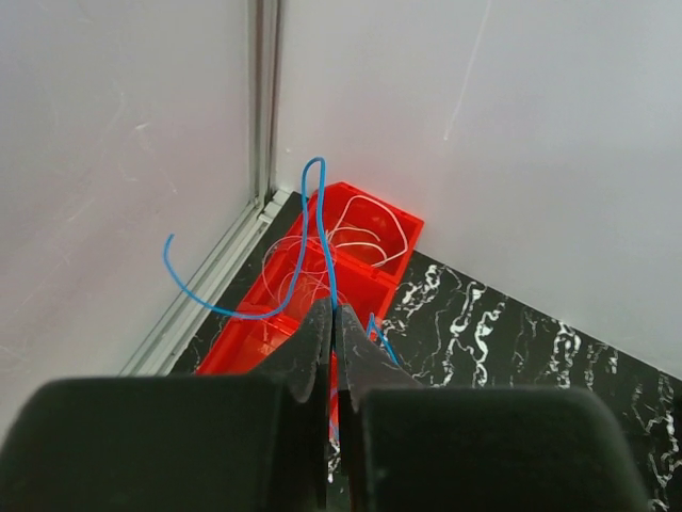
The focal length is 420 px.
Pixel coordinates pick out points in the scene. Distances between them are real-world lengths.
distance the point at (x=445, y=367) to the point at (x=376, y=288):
0.16 m
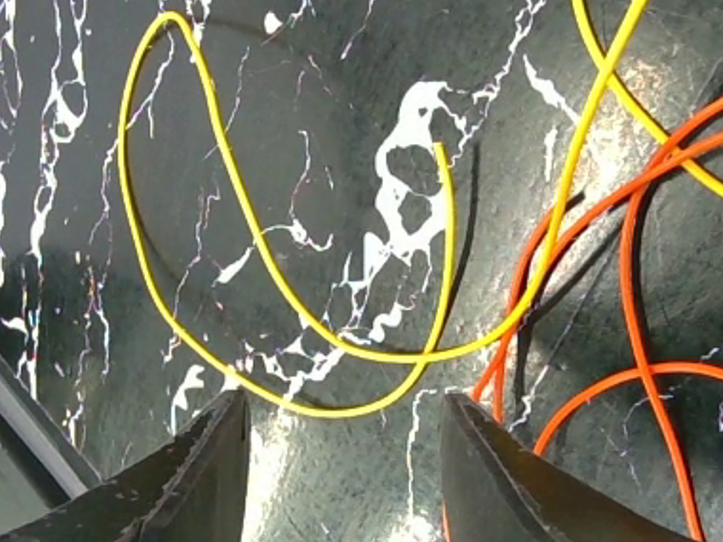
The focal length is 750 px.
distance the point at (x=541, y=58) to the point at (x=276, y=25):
0.08 m
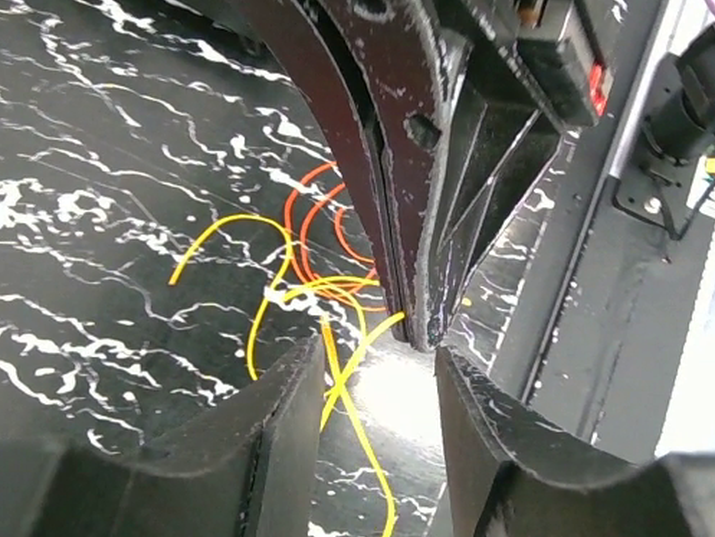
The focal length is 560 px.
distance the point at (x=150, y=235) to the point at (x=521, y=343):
0.33 m
